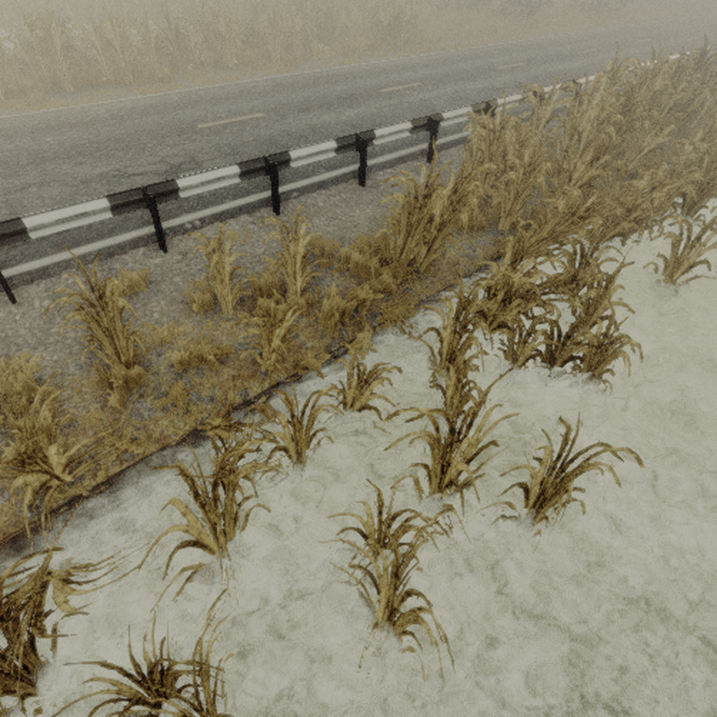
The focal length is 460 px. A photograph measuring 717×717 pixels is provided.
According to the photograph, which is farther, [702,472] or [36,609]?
[702,472]

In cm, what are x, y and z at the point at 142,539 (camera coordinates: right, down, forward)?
(-202, 167, 430)

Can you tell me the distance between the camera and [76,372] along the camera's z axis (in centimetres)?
490

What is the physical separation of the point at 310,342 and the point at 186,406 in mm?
1669

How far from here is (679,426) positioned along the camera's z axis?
19.4 ft

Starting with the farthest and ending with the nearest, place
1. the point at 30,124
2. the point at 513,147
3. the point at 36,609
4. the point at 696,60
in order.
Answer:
1. the point at 696,60
2. the point at 30,124
3. the point at 513,147
4. the point at 36,609

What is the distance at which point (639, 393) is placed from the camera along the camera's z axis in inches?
248

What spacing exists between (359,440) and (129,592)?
2.67 meters

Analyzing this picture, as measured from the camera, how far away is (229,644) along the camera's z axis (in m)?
3.92

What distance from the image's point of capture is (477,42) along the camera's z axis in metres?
21.1

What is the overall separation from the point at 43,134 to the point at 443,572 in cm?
1115

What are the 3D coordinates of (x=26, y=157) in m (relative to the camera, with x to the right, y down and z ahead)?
(-6.32, -3.83, 8.27)

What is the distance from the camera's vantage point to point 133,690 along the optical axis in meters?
2.88

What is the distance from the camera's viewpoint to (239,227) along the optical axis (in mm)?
7315

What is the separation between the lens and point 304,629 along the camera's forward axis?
13.3 feet

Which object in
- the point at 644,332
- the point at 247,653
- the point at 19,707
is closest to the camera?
the point at 19,707

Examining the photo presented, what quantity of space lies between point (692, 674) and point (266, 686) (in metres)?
3.48

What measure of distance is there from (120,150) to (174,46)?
876 centimetres

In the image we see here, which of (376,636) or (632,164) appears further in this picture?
(632,164)

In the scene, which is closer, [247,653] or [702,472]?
[247,653]

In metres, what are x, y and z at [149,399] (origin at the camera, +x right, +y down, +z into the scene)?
(-2.19, 0.41, 4.73)

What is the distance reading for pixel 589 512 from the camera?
5.00 m
